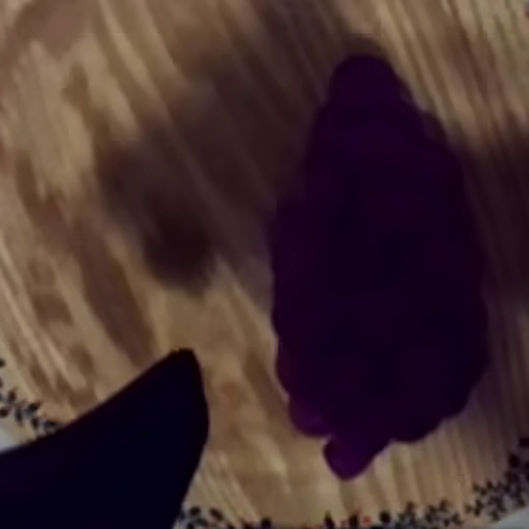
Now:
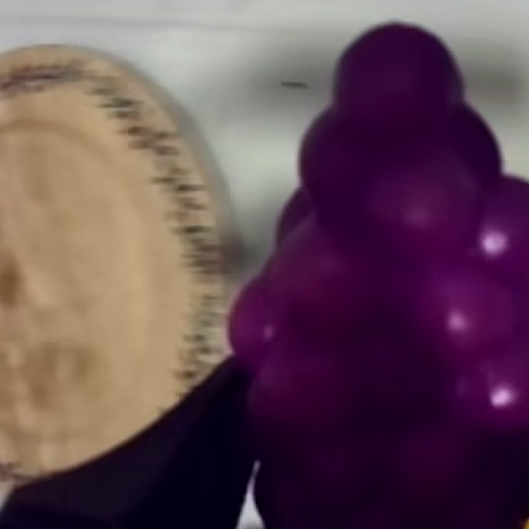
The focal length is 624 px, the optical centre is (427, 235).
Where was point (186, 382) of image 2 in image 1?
out of view
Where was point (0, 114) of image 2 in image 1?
out of view
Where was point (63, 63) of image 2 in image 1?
out of view
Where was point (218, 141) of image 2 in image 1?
out of view
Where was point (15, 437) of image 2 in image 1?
[254, 487]
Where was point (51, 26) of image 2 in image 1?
out of view
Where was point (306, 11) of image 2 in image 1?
out of view
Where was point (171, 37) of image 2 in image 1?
out of view
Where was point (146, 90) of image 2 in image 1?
out of view
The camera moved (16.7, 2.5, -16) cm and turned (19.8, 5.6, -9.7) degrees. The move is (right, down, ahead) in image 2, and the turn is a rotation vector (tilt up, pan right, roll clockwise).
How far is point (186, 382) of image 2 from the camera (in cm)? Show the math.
In image 1: out of view, so can't triangulate
Depth ≈ 34.0 cm
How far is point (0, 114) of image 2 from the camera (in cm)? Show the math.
In image 1: out of view, so can't triangulate
Depth ≈ 33.4 cm
